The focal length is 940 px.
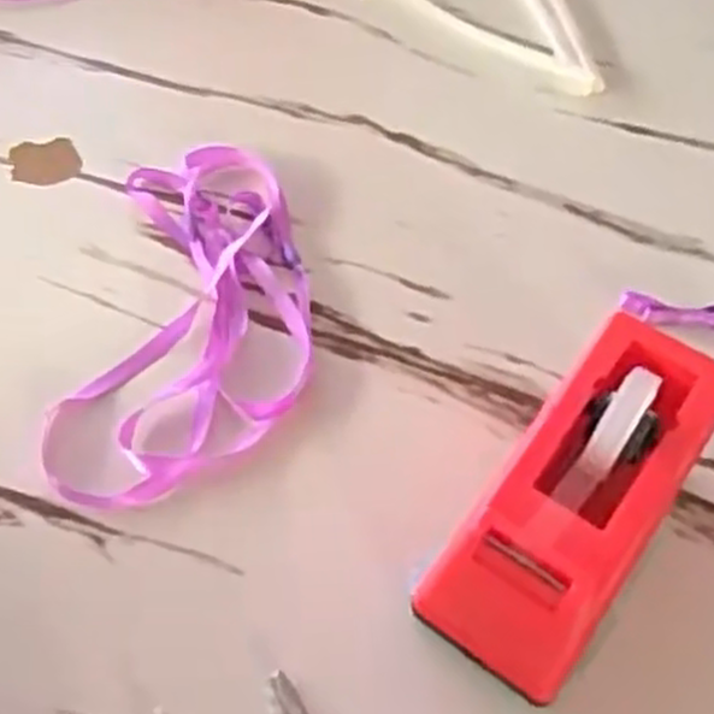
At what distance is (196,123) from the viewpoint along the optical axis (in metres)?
0.584

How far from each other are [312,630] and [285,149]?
31.7 cm

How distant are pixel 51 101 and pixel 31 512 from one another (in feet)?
1.035

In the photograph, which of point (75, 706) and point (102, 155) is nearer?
point (75, 706)

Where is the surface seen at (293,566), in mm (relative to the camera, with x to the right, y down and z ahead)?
(-28, 86, 399)

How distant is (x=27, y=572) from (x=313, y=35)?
1.615ft

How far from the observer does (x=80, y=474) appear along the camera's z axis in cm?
40.2

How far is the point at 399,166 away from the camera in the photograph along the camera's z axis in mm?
594

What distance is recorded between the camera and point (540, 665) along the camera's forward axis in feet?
1.197

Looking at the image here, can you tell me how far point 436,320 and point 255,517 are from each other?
0.159m

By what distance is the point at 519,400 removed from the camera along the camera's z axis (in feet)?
1.594

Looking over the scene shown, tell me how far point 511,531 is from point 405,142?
0.338 meters

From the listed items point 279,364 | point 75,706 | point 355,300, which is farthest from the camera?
point 355,300

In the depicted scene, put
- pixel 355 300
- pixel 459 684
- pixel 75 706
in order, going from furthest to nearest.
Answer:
pixel 355 300 > pixel 459 684 > pixel 75 706

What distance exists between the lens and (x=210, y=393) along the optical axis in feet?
1.441

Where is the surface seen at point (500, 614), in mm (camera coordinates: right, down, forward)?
(50, 91, 357)

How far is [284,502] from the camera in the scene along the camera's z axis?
41.7 cm

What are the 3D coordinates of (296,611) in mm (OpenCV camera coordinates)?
(-25, 100, 386)

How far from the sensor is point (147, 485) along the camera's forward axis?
15.97 inches

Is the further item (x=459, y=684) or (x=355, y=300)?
(x=355, y=300)

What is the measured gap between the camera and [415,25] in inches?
28.29

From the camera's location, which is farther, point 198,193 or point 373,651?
point 198,193

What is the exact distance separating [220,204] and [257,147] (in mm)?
65
